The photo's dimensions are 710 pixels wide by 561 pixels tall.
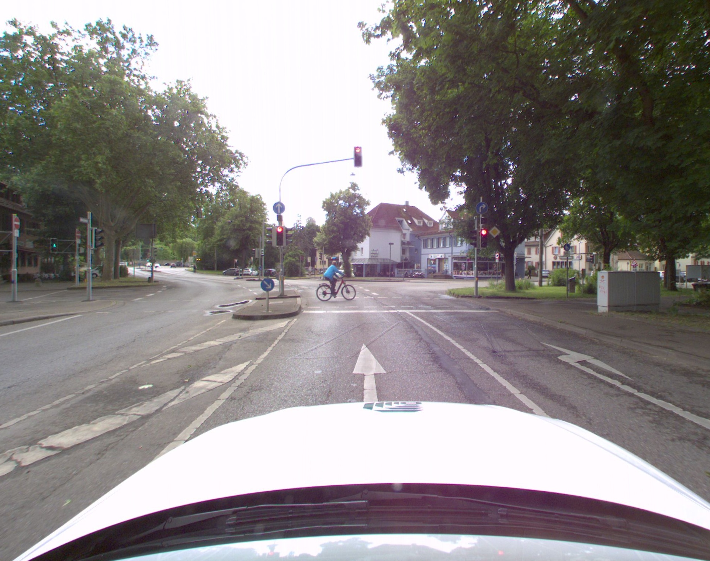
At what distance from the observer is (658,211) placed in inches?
334

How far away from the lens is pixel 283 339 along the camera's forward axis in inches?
307

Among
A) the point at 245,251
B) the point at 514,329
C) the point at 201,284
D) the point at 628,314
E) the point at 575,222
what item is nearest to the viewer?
the point at 514,329

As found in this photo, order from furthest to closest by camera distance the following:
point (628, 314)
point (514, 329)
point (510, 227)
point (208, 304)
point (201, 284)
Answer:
point (201, 284) → point (510, 227) → point (208, 304) → point (628, 314) → point (514, 329)

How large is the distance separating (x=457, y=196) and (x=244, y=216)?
60638 millimetres

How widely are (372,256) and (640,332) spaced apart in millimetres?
57052

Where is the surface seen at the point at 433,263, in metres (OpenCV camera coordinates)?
(14.31, -2.95, 62.93)

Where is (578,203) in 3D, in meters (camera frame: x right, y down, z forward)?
(18.96, -6.46, 28.44)

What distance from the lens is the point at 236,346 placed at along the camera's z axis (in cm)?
724

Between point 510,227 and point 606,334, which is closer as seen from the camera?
point 606,334

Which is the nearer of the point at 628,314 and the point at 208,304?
the point at 628,314

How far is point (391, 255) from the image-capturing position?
6525 cm

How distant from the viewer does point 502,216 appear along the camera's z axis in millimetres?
20441

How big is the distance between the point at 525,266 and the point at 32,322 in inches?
2763

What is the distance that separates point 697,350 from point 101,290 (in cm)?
3015

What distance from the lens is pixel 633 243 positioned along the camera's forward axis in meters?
28.9

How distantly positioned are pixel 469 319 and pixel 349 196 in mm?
32186

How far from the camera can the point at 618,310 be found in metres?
10.5

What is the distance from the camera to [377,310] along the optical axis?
12.4 meters

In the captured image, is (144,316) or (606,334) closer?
(606,334)

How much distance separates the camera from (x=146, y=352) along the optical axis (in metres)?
7.07

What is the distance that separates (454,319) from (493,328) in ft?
5.36

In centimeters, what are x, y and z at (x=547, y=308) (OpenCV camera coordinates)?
(708, 101, 1257)
